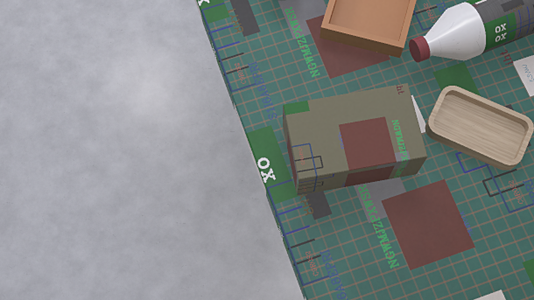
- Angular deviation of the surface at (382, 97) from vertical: 90°
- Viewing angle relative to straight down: 22°
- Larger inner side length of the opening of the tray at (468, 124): 108 millimeters
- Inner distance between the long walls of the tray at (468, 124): 58 millimeters
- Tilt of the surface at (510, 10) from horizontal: 19°
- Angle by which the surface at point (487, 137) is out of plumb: 90°
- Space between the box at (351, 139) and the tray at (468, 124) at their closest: 25 millimeters
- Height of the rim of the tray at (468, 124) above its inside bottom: 12 millimeters
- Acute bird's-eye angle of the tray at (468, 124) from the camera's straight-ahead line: 61°
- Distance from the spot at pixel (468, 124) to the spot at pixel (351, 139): 169 millimeters
